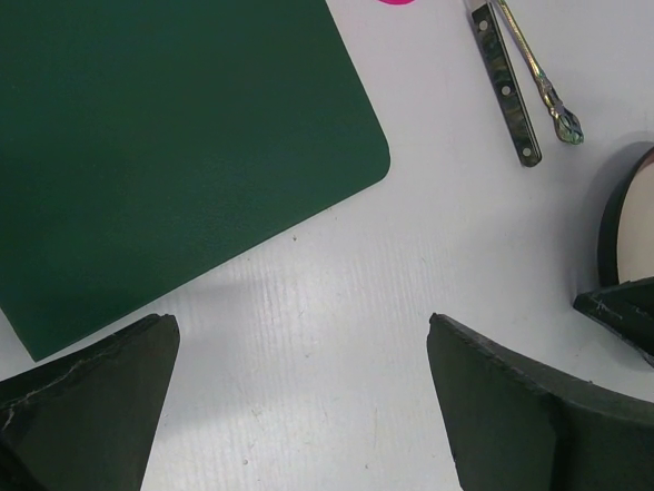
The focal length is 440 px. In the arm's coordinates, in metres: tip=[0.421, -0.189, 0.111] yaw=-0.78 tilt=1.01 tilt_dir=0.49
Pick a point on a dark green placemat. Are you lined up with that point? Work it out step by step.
Dark green placemat: at (131, 141)
Spot straight below the gripper: (228, 316)
Gap right in the image ≈ -0.052 m
Gap up in the image ≈ 0.084 m
Image right, in the arm's axes = (cos(yaw), sin(yaw)) = (cos(-0.78), sin(-0.78)) = (0.711, -0.703)
Image up, in the arm's axes = (-sin(yaw), cos(yaw)) = (0.703, 0.711)
Move = gap right × image right + gap up × image up = -0.052 × (0.711, -0.703) + 0.084 × (0.703, 0.711) = (0.022, 0.096) m
Goal = tip + move = (0.421, -0.189) + (0.022, 0.096) = (0.443, -0.093) m
Distance to move = √(0.022² + 0.096²) = 0.098 m
Lined up (within 0.02 m)? 0.098 ≥ 0.02, so no
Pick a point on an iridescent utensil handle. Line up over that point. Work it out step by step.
Iridescent utensil handle: at (568, 128)
Spot straight below the gripper: (228, 316)
Gap right in the image ≈ 0.265 m
Gap up in the image ≈ 0.144 m
Image right, in the arm's axes = (cos(yaw), sin(yaw)) = (cos(-0.78), sin(-0.78)) = (0.711, -0.703)
Image up, in the arm's axes = (-sin(yaw), cos(yaw)) = (0.703, 0.711)
Move = gap right × image right + gap up × image up = 0.265 × (0.711, -0.703) + 0.144 × (0.703, 0.711) = (0.290, -0.084) m
Goal = tip + move = (0.421, -0.189) + (0.290, -0.084) = (0.711, -0.273) m
Distance to move = √(0.290² + (-0.084)²) = 0.302 m
Lined up already (within 0.02 m)? 0.302 ≥ 0.02, so no
